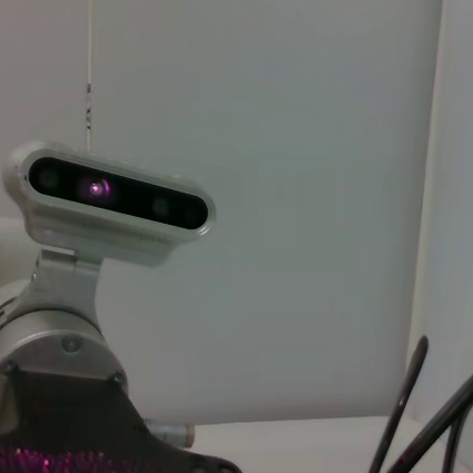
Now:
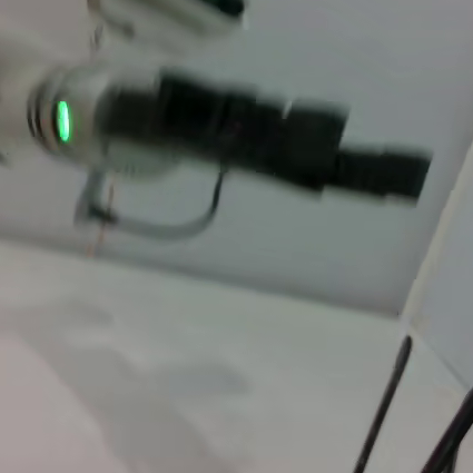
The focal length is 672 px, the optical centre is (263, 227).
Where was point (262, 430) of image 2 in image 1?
out of view
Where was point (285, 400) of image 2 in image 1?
out of view
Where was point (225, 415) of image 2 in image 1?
out of view
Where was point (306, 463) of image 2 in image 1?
out of view
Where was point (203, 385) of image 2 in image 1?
out of view
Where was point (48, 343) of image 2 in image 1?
out of view
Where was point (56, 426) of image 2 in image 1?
out of view
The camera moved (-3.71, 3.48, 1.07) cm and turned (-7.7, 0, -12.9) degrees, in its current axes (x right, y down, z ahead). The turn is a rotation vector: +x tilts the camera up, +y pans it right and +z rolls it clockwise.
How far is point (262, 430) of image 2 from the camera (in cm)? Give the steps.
Same point in image 1: out of view, so can't triangulate
Depth ≈ 46.2 cm
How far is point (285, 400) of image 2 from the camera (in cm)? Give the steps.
Same point in image 1: out of view, so can't triangulate
Depth ≈ 50.9 cm
